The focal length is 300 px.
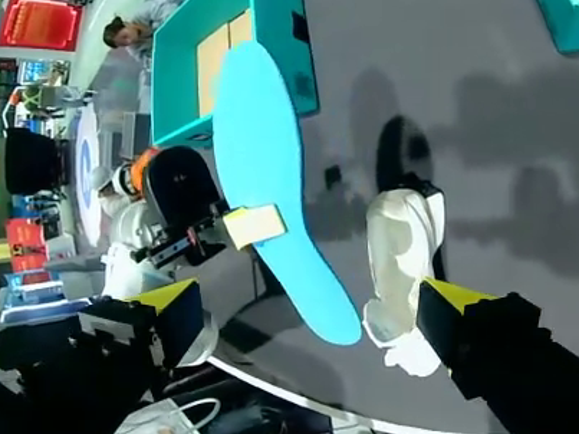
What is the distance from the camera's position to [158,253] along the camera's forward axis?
0.790ft

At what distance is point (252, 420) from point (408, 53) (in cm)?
155.5

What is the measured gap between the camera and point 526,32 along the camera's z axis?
25.5 cm

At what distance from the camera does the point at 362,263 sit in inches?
19.23

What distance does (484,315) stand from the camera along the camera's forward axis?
0.069 metres

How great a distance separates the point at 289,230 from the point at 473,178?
0.287 m

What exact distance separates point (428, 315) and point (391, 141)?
0.371 metres

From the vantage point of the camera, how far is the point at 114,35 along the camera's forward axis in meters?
1.446

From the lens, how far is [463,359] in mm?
71

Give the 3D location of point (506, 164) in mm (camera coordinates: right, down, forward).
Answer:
(281, -59, 319)

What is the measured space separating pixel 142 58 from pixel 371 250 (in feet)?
7.173

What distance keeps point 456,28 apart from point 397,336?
410mm

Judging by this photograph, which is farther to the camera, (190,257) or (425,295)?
(190,257)

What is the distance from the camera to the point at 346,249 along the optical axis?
504 mm

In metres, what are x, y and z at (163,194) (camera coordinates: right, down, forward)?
(-0.117, -0.018, 0.265)

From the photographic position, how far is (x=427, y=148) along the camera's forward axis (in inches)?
15.32

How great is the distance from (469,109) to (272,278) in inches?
19.11

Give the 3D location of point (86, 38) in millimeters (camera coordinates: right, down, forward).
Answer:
(-4419, -3563, 4571)

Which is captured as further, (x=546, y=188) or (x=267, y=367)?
(x=267, y=367)

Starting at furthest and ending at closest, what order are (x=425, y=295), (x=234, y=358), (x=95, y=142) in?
(x=95, y=142) > (x=234, y=358) > (x=425, y=295)

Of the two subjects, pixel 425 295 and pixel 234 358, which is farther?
pixel 234 358

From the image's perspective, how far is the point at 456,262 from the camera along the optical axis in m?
0.384

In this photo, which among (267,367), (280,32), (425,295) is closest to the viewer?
(425,295)
